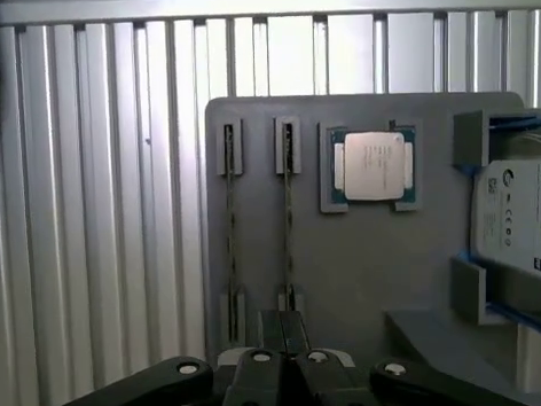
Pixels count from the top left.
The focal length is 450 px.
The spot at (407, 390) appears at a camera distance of 4.0 in.
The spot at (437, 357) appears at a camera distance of 9.3 in.
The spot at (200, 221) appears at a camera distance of 12.1 in.
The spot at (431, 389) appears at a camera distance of 3.8 in.
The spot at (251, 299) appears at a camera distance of 11.9 in.
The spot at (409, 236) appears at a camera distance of 12.0 in.
